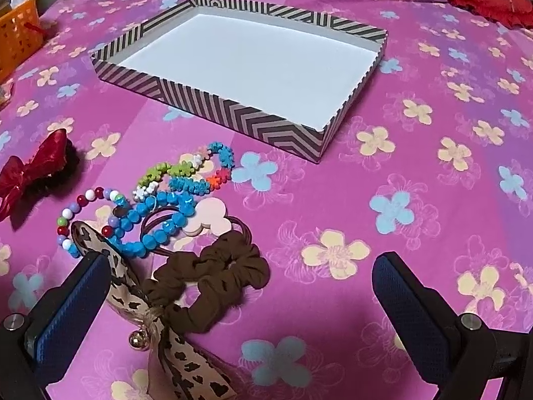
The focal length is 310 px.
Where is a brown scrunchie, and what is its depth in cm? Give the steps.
Location: (229, 264)
Endpoints: (188, 251), (231, 306)
Size in the image = √((231 - 188)² + (306 - 251)²) = 70 px
Actual size ≈ 4.2 cm
Depth = focal length · actual size / size in the image = 310 · 4.2 / 70 = 18.6 cm
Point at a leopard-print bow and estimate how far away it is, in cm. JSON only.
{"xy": [204, 389], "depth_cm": 11.8}
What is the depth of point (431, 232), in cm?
19.7
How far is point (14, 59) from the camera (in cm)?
50.2
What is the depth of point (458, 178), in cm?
22.6
